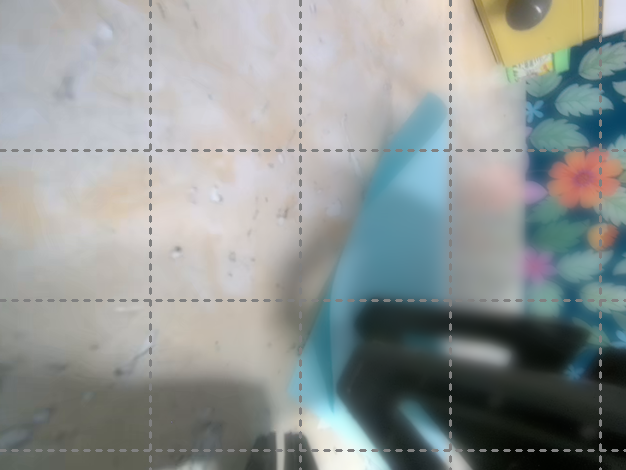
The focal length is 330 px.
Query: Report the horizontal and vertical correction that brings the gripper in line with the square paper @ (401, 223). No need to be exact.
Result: 50 mm right / 38 mm up
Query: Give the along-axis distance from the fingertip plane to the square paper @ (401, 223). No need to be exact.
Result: 73 mm
